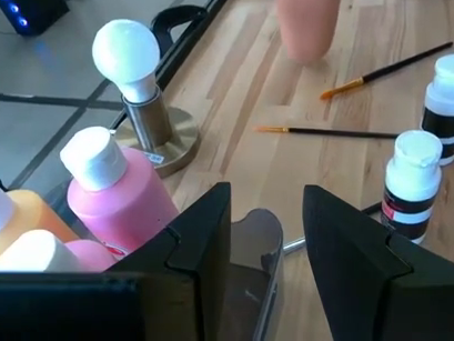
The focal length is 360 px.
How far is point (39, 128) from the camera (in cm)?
205.3
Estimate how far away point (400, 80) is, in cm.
41.7
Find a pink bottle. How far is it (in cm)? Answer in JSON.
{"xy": [119, 201], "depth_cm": 19.3}
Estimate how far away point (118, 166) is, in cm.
19.2
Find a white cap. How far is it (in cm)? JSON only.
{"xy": [92, 157], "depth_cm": 17.9}
